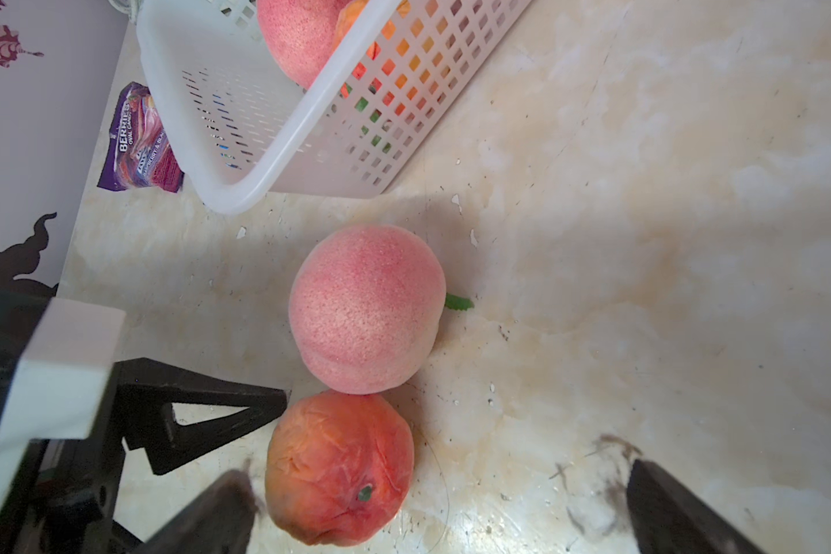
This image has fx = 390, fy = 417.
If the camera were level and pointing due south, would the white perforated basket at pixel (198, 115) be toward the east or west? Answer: east
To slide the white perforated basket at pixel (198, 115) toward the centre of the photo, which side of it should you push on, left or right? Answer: left
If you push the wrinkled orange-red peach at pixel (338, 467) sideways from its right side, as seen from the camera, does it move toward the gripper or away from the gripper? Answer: away from the gripper
